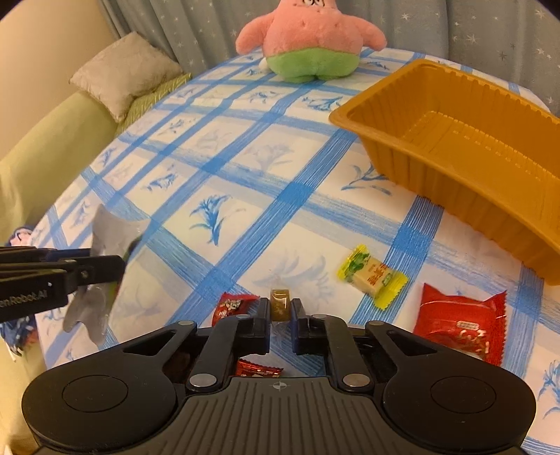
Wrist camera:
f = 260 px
From where the picture was taken, the point at 203,265 is about 9 inches away.
In this image, the depth of the point at 104,301 is roughly 6 inches.
Straight-line distance, the point at 203,265 to the point at 353,83: 14 inches.
In camera coordinates, the point at 353,83 has a depth of 14 inches.
Between the point at 409,362 and the point at 384,260, the greater distance from the camera belongs to the point at 384,260.
Taking depth into account, the point at 384,260 and the point at 409,362 are 5 inches apart.
Comparing how far the point at 152,358 and the point at 317,266 are from the camera, the farther is the point at 317,266.
The Euclidean distance from the point at 317,266 to the point at 104,301 measures 6 inches.
